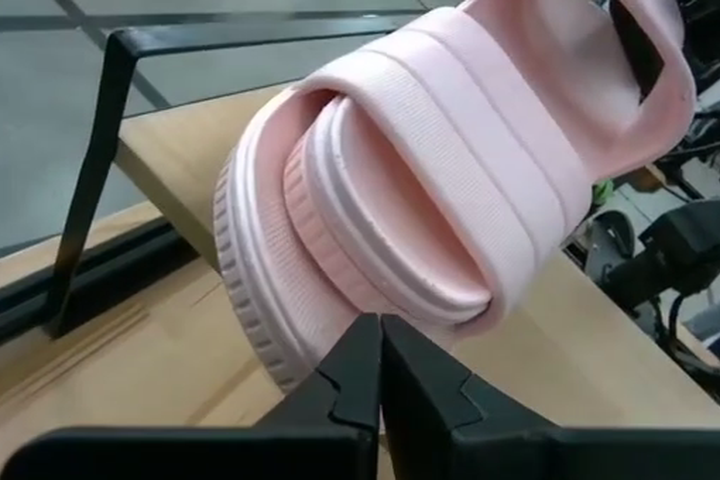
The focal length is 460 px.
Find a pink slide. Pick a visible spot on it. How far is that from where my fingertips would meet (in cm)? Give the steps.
Where the fingertips would meet: at (387, 338), depth ≈ 11.0 cm
Pink slide: at (415, 167), depth ≈ 12.3 cm
Ahead = object depth − fingertip depth = 12.3 − 11.0 = 1.3 cm
Right of the fingertips ≈ 0.9 cm
Down from the fingertips ≈ -4.4 cm
Distance = √(ahead² + right² + down²) = √(1.3² + 0.9² + (-4.4)²) = 4.7 cm
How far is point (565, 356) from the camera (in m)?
0.209
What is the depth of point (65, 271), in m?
0.202
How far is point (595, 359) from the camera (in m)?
0.223
